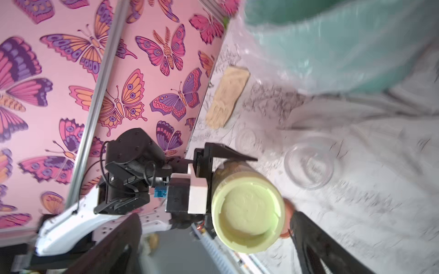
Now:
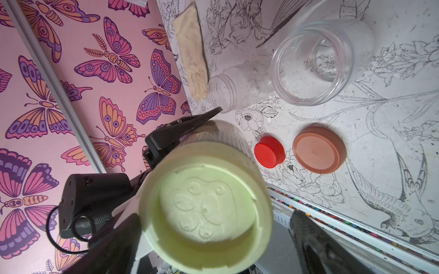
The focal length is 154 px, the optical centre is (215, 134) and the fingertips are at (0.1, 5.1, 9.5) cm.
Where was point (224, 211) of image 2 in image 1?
[256, 216]
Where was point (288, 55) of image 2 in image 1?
[297, 149]
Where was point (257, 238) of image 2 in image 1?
[269, 238]
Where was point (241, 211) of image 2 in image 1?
[264, 220]
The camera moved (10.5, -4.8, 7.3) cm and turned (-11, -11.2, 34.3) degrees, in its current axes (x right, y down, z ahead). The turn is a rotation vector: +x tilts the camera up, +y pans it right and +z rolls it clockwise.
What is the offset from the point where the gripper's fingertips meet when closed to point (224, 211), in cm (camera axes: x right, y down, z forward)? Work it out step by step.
Same point in image 1: (256, 216)
Lens distortion: small
With the camera's turn undone = (256, 216) rotated by (11, 11.2, -34.3) degrees = (318, 142)
Parallax in x = 318 - 224 = 94 px
Pixels from centre = 318 - 215 = 103 px
Depth = (focal length * move right - pixels from centre * move ahead) / parallax = (154 * 10.5 - 103 * 7.3) / 94 = (1617 - 751.9) / 94 = 865.1 / 94 = 9.2 cm
Right of the camera ≈ 0.5 cm
Down from the camera ≈ 4.3 cm
Offset = (right, down, depth) - fingertips = (0.5, 4.3, 9.2) - (0.1, 5.1, 9.5) = (0.4, -0.8, -0.3) cm
If I closed now, would that point be between the fingertips? yes
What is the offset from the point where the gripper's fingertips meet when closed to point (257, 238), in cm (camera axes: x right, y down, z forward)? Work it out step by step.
Same point in image 1: (269, 238)
Lens distortion: small
With the camera's turn undone = (269, 238) rotated by (11, 11.2, -34.3) degrees = (343, 154)
Parallax in x = 343 - 257 = 86 px
Pixels from centre = 343 - 215 = 128 px
Depth = (focal length * move right - pixels from centre * move ahead) / parallax = (154 * 10.5 - 128 * 7.3) / 86 = (1617 - 934.4) / 86 = 682.6 / 86 = 7.9 cm
Right of the camera ≈ 2.2 cm
Down from the camera ≈ 4.9 cm
Offset = (right, down, depth) - fingertips = (2.2, 4.9, 7.9) - (0.1, 5.1, 9.5) = (2.1, -0.2, -1.6) cm
If I closed now, would that point be between the fingertips? maybe
